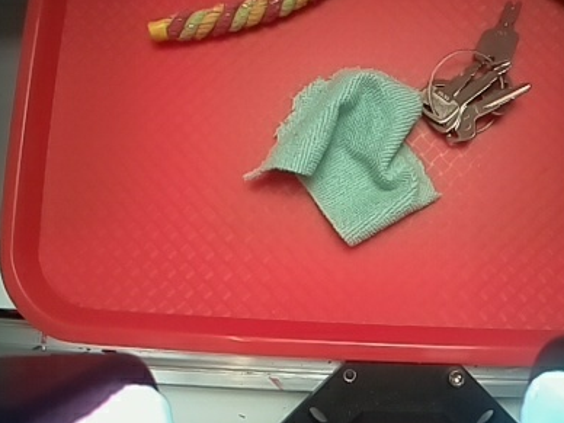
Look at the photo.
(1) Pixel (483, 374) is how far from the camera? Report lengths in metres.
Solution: Around 0.259 m.
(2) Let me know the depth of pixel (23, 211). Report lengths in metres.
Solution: Around 0.295 m.
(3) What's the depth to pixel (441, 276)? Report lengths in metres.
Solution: Around 0.273 m.
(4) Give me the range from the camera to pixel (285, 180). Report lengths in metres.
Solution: Around 0.290 m.
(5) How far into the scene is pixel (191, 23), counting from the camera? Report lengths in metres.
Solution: Around 0.297 m.
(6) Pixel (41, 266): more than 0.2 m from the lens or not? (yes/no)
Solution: Yes.
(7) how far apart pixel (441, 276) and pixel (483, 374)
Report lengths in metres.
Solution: Around 0.059 m.
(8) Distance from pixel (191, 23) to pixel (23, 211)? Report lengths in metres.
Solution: Around 0.151 m.
